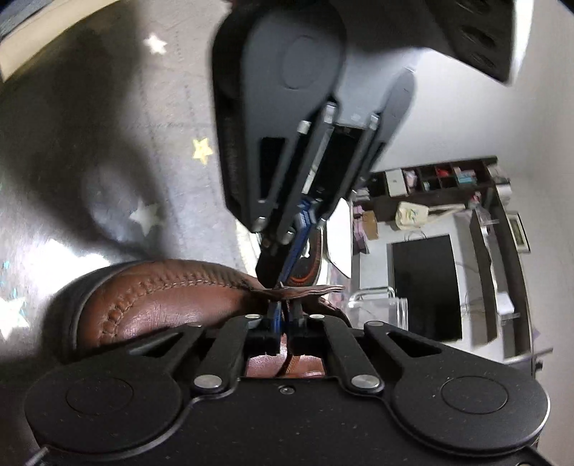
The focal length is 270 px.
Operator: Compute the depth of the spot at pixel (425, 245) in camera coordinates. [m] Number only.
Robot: 2.36
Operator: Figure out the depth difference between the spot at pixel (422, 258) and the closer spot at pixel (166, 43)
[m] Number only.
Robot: 2.16
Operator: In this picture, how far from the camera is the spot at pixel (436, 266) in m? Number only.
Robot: 2.21
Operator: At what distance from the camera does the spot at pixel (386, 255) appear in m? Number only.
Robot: 2.53
